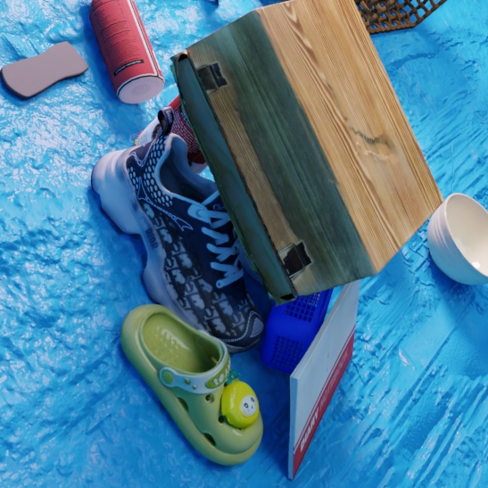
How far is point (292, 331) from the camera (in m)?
0.909
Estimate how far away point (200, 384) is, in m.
0.783
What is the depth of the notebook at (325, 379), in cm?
91.5
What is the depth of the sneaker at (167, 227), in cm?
88.3
